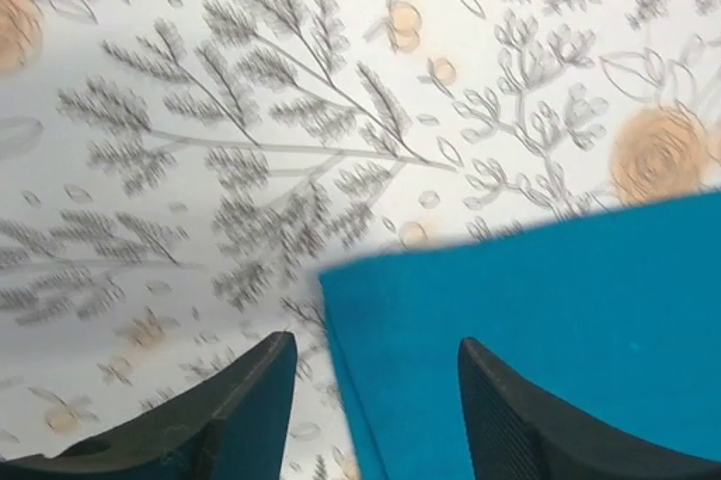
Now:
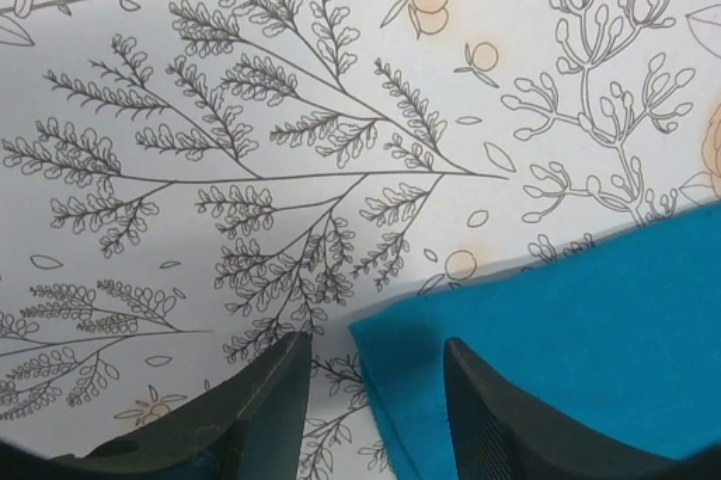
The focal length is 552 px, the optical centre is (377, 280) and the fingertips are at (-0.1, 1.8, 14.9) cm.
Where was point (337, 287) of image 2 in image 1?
[311, 242]
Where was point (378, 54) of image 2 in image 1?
[361, 59]
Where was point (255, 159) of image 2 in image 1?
[257, 130]
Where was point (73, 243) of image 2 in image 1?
[102, 180]
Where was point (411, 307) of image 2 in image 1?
[372, 267]
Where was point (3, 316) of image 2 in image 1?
[35, 234]
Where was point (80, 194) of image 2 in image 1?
[113, 140]
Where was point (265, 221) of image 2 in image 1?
[258, 180]
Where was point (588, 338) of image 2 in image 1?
[514, 309]
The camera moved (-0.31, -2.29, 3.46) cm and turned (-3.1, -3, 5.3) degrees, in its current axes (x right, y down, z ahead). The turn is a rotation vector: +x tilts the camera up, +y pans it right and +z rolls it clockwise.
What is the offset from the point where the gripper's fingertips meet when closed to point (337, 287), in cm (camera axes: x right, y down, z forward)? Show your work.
Same point in image 1: (311, 242)
Lens distortion: small
Without the rotation = (311, 242) rotated by (3.1, 3, -5.3) degrees = (335, 217)
Shift in y = 217 − 287 = -70 px
Pixels from centre = 217 − 280 = -63 px
Depth = (focal length × move down − pixels from centre × move ahead) / shift = (552 × (-2.29) − (-63) × 3.46) / (-70) = (-1264.08 − (-217.98)) / (-70) = -1046.1 / (-70) = 14.9 cm
Right of the camera = (x − centre x) × depth / focal length = (337 − 377) × 14.9 / 552 = -1.1 cm
Down from the camera = (y − centre y) × depth / focal length = (287 − 280) × 14.9 / 552 = 0.2 cm
From the fingertips = (right, down, depth) − fingertips = (-1.1, 0.2, 14.9) − (-0.1, 1.8, 14.9) = (-1.0, -1.6, 0.0) cm
Between the fingers? maybe
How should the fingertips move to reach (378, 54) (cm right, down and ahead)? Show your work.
Same point in image 1: (361, 59)
Lens distortion: small
Without the rotation = (361, 59) rotated by (3.1, 3, -5.3) degrees = (368, 25)
Shift in y = 25 − 54 = -29 px
Pixels from centre = 25 − 280 = -255 px
Depth = (focal length × move down − pixels from centre × move ahead) / shift = (552 × (-2.29) − (-255) × 3.46) / (-29) = (-1264.08 − (-882.3)) / (-29) = -381.78 / (-29) = 13.2 cm
Right of the camera = (x − centre x) × depth / focal length = (378 − 377) × 13.2 / 552 = 0.0 cm
Down from the camera = (y − centre y) × depth / focal length = (54 − 280) × 13.2 / 552 = -5.4 cm
From the fingertips = (right, down, depth) − fingertips = (0.0, -5.4, 13.2) − (-0.1, 1.8, 14.9) = (0.1, -7.2, -1.7) cm
Between the fingers? no
